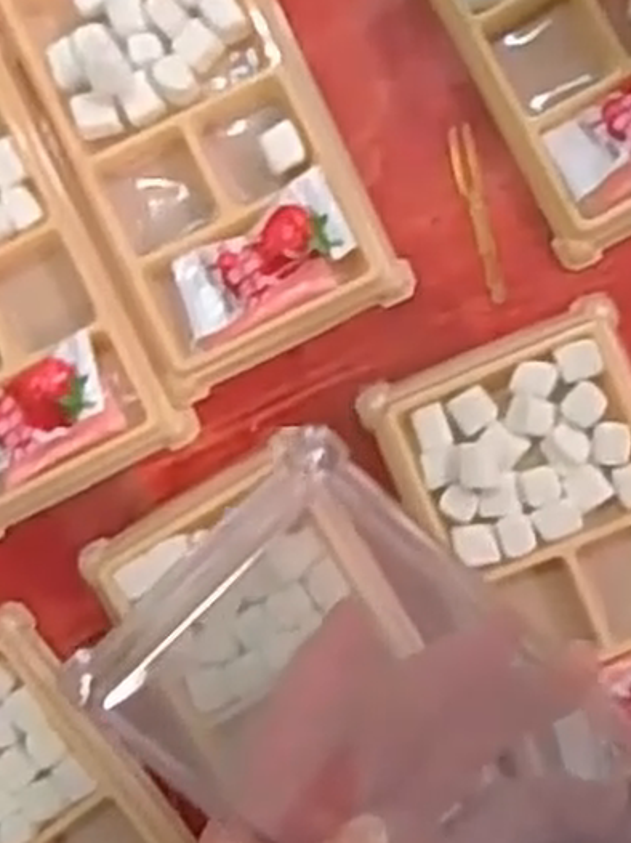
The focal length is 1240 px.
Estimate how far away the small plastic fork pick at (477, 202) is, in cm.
37.5
